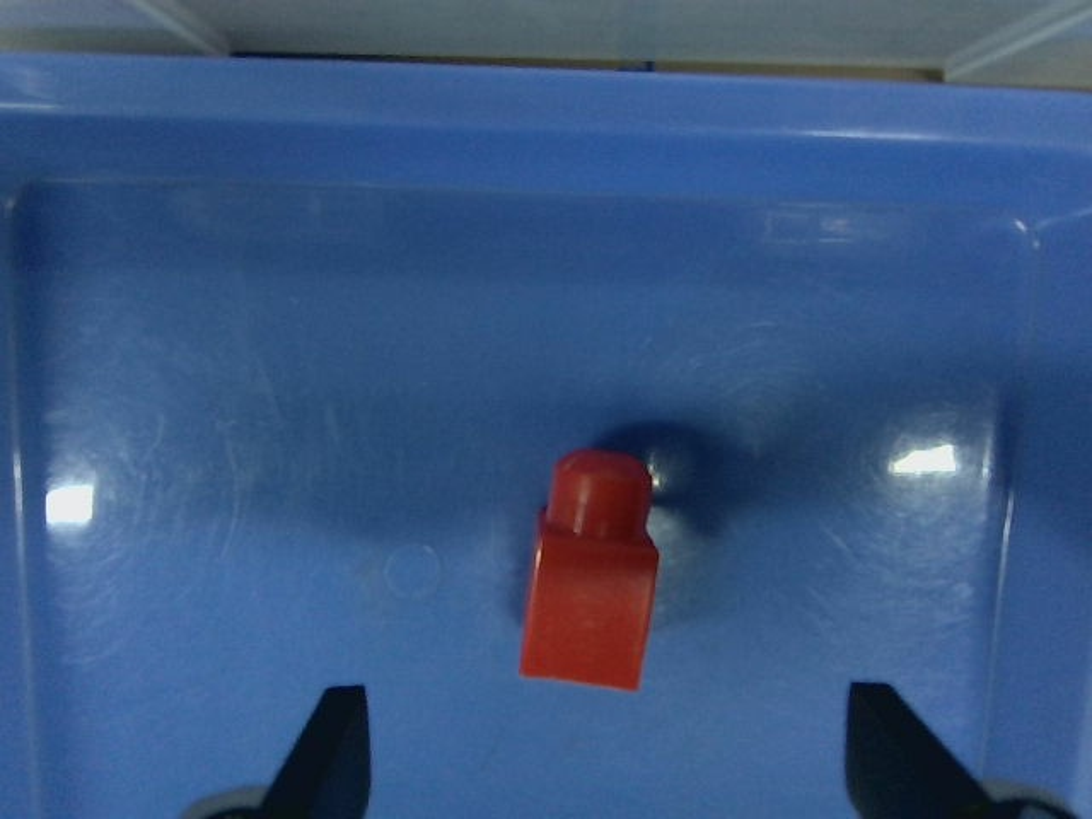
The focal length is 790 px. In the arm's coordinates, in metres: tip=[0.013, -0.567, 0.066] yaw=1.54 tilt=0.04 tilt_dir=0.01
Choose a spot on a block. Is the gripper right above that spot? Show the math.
Block: pixel (589, 579)
Going straight down, the gripper lands at: (601, 632)
Gap right in the image ~ -0.002 m
Gap up in the image ~ 0.013 m
Image right, in the arm's axes = (cos(yaw), sin(yaw)) = (cos(1.54), sin(1.54)) = (0.031, 1.000)
Image up, in the arm's axes = (-sin(yaw), cos(yaw)) = (-1.000, 0.031)
Move = gap right * image right + gap up * image up = -0.002 * (0.031, 1.000) + 0.013 * (-1.000, 0.031) = (-0.013, -0.002) m
Goal = tip + move = (0.013, -0.567) + (-0.013, -0.002) = (0.000, -0.569) m
Length of the move = sqrt((-0.013)**2 + (-0.002)**2) = 0.013 m
Lined up (within 0.02 m)? 0.013 < 0.02, so yes
